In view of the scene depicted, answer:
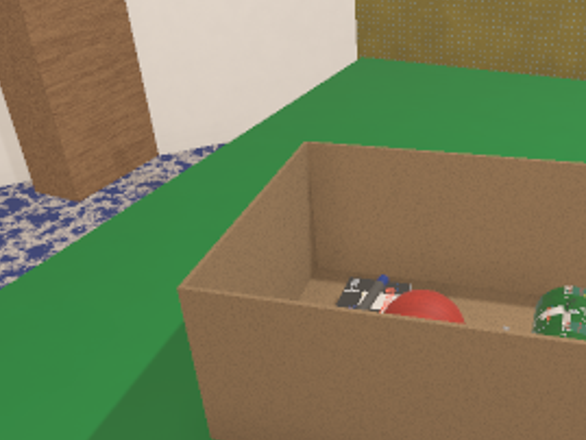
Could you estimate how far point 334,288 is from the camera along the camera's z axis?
2.742ft

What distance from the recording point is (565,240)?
74.1 cm

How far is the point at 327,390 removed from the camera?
562 millimetres

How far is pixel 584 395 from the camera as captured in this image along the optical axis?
1.555 ft

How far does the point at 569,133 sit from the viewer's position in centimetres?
118.6

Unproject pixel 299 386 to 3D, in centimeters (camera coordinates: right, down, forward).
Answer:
(0.7, 13.9, 57.1)

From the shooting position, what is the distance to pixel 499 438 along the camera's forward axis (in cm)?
52.2

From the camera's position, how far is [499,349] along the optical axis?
48.2 cm

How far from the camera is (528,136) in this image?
119.2cm

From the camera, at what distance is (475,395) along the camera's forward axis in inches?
20.06
